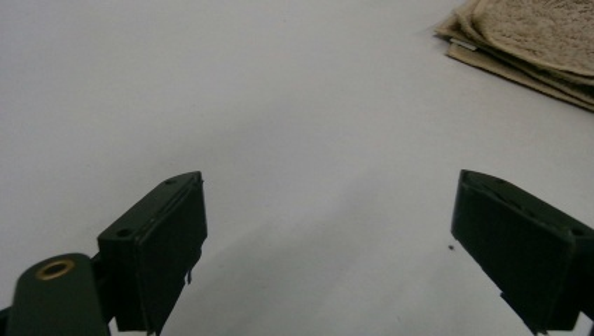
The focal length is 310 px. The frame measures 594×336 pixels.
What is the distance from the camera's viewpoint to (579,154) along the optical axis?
0.588ft

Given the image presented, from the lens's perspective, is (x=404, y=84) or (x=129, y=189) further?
(x=404, y=84)

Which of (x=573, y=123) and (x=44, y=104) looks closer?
(x=44, y=104)

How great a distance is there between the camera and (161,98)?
179mm

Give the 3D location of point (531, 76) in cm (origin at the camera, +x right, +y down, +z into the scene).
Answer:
(16.6, -6.5, 21.3)

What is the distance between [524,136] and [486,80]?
5.3cm

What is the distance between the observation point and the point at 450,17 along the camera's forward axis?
0.255 m

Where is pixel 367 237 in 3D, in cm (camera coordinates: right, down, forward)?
(3.2, 3.1, 13.9)

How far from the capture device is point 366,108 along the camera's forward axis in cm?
18.8

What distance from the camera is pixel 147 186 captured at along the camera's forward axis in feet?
0.475

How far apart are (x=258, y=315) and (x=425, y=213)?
90mm

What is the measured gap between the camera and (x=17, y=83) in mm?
177

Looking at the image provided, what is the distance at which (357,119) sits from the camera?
7.16 inches

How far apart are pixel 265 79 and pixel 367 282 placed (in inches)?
5.35

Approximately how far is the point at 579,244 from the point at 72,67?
0.248 meters

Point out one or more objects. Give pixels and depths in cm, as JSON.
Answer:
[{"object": "towel", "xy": [531, 35], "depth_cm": 22.3}]

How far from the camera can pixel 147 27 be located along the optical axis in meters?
0.221

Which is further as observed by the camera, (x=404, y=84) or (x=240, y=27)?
(x=240, y=27)
